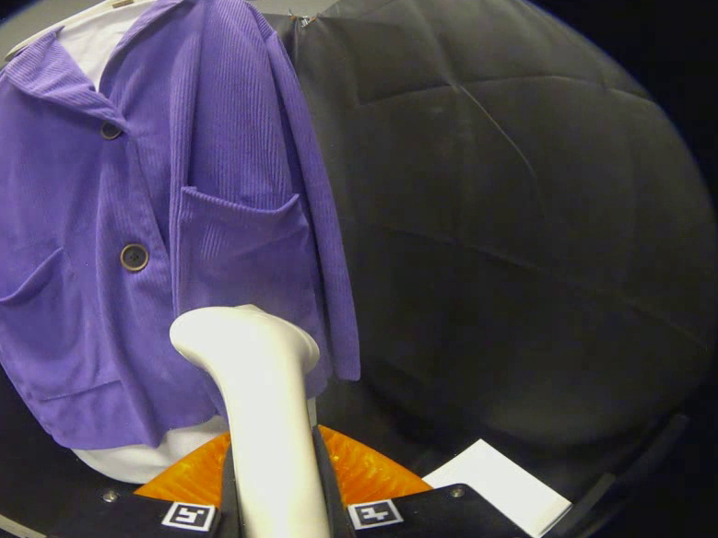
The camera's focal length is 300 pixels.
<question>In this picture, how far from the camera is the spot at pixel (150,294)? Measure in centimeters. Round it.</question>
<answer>19</answer>
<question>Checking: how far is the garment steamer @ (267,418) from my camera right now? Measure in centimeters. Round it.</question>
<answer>10</answer>
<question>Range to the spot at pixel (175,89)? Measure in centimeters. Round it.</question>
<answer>17</answer>
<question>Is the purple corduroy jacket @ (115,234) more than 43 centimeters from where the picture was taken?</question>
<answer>No.</answer>
